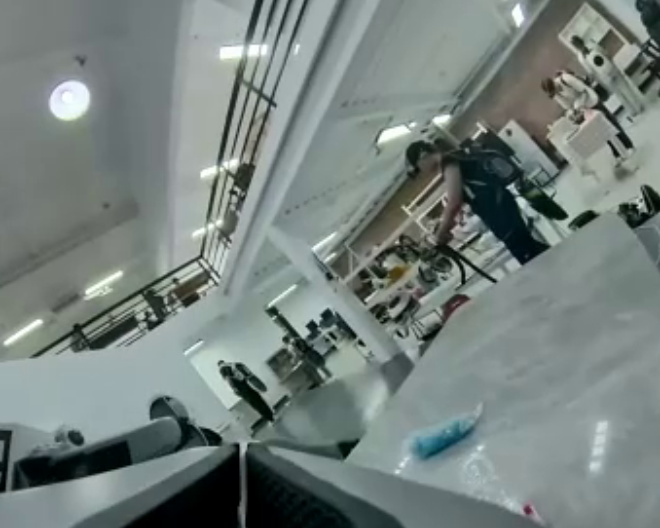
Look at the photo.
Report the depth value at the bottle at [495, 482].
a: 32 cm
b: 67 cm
a

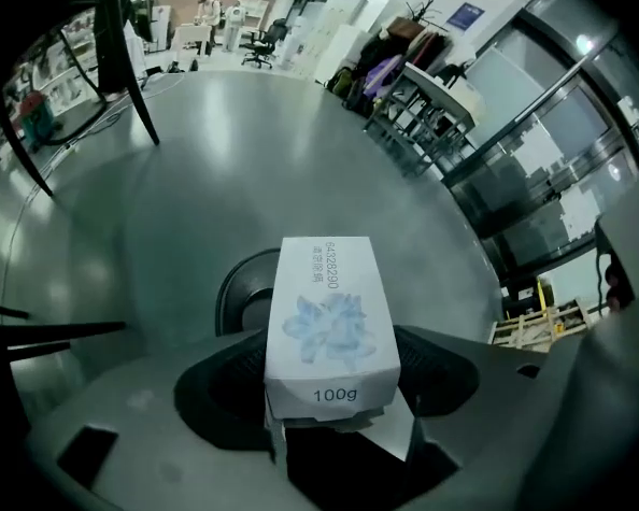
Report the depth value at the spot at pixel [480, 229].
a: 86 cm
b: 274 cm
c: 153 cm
c

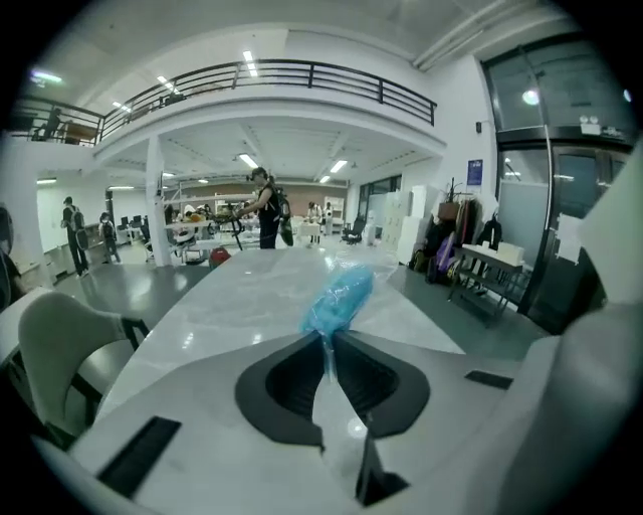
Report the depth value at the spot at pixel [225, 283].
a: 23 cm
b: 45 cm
b

